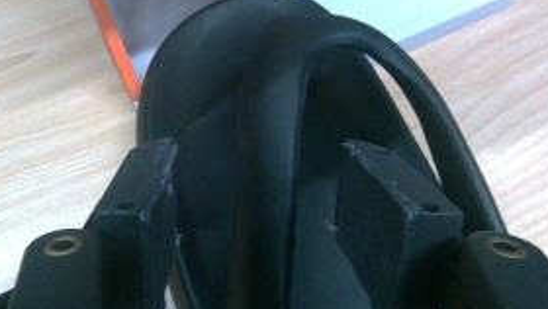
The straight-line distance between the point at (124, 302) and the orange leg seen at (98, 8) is 16.2 cm.
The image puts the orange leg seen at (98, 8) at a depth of 19.3 cm.
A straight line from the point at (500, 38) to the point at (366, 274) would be 21.5 cm long.
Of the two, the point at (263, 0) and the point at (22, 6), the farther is the point at (22, 6).
